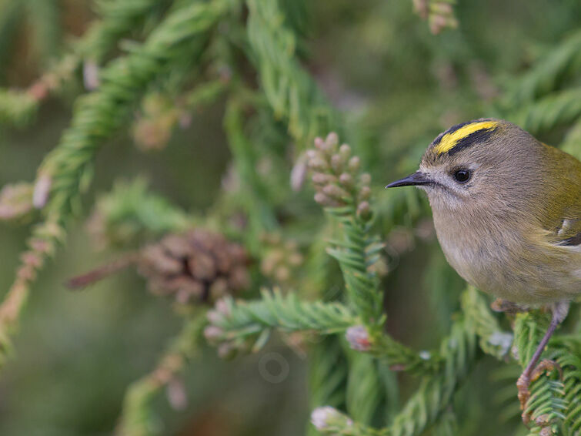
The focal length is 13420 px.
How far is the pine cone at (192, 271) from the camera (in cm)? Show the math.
Opposite edges: (135, 265), (249, 264)
True size ≈ 2.9 cm
Size in pixels = √((249 - 135)² + (265 - 264)²) = 114 px
Distance = focal length · true size / size in pixels = 13420 · 2.9 / 114 = 341.4 cm
